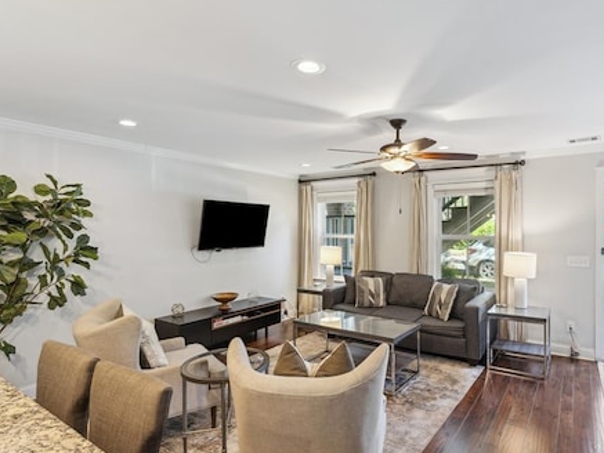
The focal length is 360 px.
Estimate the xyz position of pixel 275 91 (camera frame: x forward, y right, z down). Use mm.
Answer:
(2594, -162, -944)

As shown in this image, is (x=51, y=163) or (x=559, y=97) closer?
(x=559, y=97)

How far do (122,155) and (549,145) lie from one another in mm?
4862

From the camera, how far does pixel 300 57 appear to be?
2.08 meters

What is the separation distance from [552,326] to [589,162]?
6.66 ft

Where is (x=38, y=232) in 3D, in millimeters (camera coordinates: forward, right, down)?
(3467, -2248, 59)

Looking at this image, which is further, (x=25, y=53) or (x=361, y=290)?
(x=361, y=290)

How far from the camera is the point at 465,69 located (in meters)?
2.08

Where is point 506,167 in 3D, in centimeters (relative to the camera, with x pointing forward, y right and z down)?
(436, 266, -76)

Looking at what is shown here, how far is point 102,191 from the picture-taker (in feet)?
13.6

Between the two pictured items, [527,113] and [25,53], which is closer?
[25,53]

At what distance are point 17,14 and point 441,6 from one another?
1.93 metres

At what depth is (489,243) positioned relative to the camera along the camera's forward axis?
4.74 m

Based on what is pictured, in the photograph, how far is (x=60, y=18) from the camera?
1.86 m

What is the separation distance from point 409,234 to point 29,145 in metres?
4.45

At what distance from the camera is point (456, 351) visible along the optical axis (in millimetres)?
3884

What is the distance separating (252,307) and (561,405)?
3678 millimetres

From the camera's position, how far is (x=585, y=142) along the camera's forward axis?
146 inches

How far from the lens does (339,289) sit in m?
5.16

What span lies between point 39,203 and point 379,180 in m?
4.13

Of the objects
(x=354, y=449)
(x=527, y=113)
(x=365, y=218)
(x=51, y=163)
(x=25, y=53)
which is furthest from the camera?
(x=365, y=218)

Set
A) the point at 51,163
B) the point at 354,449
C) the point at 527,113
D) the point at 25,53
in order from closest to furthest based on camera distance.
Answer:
1. the point at 354,449
2. the point at 25,53
3. the point at 527,113
4. the point at 51,163

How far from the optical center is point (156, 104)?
118 inches
